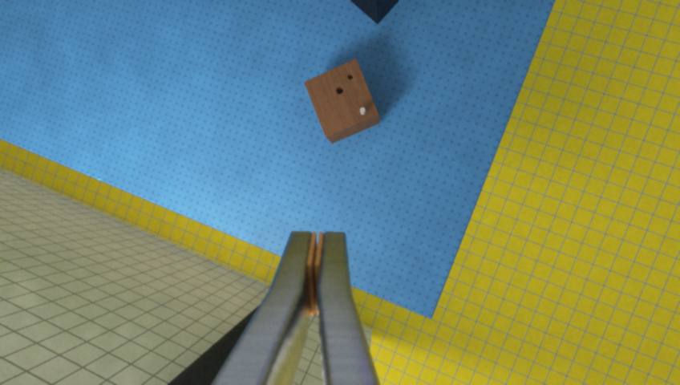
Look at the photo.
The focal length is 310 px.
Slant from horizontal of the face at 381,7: 90°
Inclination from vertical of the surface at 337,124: 90°
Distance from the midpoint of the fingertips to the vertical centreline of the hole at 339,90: 14 cm
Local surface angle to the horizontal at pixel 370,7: 90°
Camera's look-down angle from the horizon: 82°
